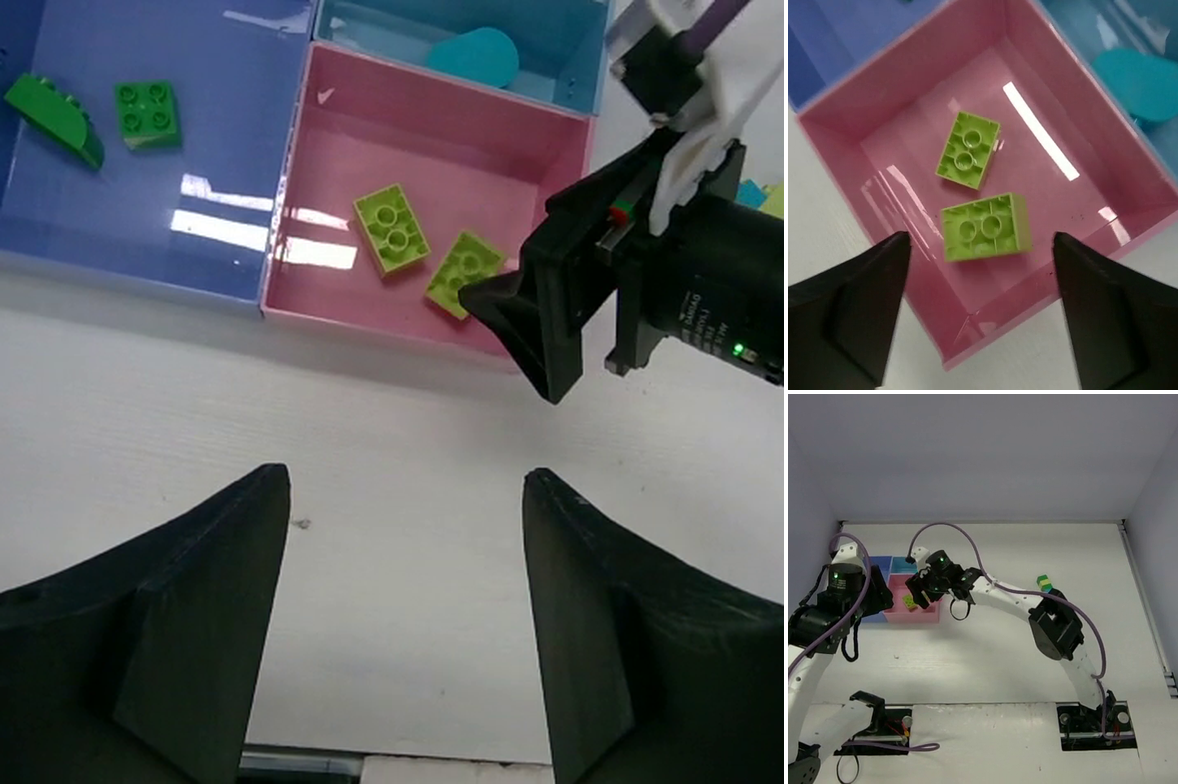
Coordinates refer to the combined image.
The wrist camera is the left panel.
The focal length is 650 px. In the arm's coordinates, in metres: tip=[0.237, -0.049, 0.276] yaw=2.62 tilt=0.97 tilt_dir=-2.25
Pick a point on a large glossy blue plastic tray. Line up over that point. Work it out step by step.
Large glossy blue plastic tray: pixel (102, 215)
Going straight down, the gripper lands at: (322, 458)
Error right in the image: about -0.133 m
Error up in the image: about 0.145 m
Image right, in the arm's axes = (cos(yaw), sin(yaw)) = (cos(2.62), sin(2.62)) = (-0.867, 0.498)
Image up, in the arm's axes = (-sin(yaw), cos(yaw)) = (-0.498, -0.867)
Move = error right * image right + error up * image up = -0.133 * (-0.867, 0.498) + 0.145 * (-0.498, -0.867) = (0.043, -0.192) m
Goal = tip + move = (0.237, -0.049) + (0.043, -0.192) = (0.280, -0.241) m
Length of the move = sqrt(0.043^2 + (-0.192)^2) = 0.197 m
Lined up already (within 0.02 m)? 0.197 >= 0.02, so no
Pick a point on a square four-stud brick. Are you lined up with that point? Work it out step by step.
Square four-stud brick: pixel (147, 112)
Going straight down, the gripper lands at: (322, 458)
Error right in the image: about -0.107 m
Error up in the image: about 0.203 m
Image right, in the arm's axes = (cos(yaw), sin(yaw)) = (cos(2.62), sin(2.62)) = (-0.867, 0.498)
Image up, in the arm's axes = (-sin(yaw), cos(yaw)) = (-0.498, -0.867)
Move = error right * image right + error up * image up = -0.107 * (-0.867, 0.498) + 0.203 * (-0.498, -0.867) = (-0.008, -0.229) m
Goal = tip + move = (0.237, -0.049) + (-0.008, -0.229) = (0.229, -0.278) m
Length of the move = sqrt((-0.008)^2 + (-0.229)^2) = 0.229 m
Lined up (within 0.02 m)? 0.229 >= 0.02, so no
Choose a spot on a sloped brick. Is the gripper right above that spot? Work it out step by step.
Sloped brick: pixel (53, 119)
Going straight down, the gripper lands at: (322, 458)
Error right in the image: about -0.152 m
Error up in the image: about 0.186 m
Image right, in the arm's axes = (cos(yaw), sin(yaw)) = (cos(2.62), sin(2.62)) = (-0.867, 0.498)
Image up, in the arm's axes = (-sin(yaw), cos(yaw)) = (-0.498, -0.867)
Move = error right * image right + error up * image up = -0.152 * (-0.867, 0.498) + 0.186 * (-0.498, -0.867) = (0.039, -0.237) m
Goal = tip + move = (0.237, -0.049) + (0.039, -0.237) = (0.276, -0.286) m
Length of the move = sqrt(0.039^2 + (-0.237)^2) = 0.240 m
Lined up (within 0.02 m)? 0.240 >= 0.02, so no
